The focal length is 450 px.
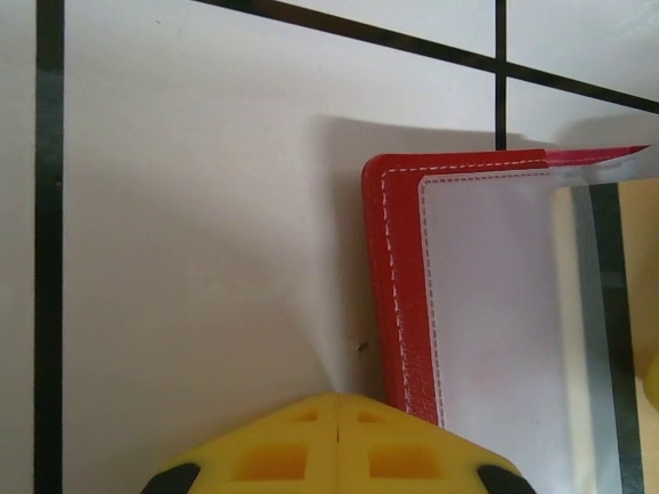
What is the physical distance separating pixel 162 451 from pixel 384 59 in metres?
0.091

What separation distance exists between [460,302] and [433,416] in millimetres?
25

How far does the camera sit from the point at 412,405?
0.092m

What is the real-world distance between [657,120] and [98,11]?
0.540ft

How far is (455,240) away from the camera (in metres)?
0.097

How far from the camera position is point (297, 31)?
9.1 cm

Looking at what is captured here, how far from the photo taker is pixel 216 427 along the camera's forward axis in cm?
8.3

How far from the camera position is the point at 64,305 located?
73mm

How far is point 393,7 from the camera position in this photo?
10.2 cm

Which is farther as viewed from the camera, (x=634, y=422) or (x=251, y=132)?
(x=634, y=422)

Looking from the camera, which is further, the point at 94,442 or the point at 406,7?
the point at 406,7

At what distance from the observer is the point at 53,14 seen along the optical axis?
73 mm

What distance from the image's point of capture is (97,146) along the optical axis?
75 mm

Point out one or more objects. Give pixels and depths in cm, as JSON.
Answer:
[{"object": "card", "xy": [649, 248], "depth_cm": 10.9}]

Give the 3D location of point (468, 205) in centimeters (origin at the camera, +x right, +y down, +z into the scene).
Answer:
(3.0, -0.9, 9.8)

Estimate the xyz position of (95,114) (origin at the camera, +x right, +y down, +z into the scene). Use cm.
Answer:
(-3.9, -2.2, 7.5)

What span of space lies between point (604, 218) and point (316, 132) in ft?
0.238

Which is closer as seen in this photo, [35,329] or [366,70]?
[35,329]
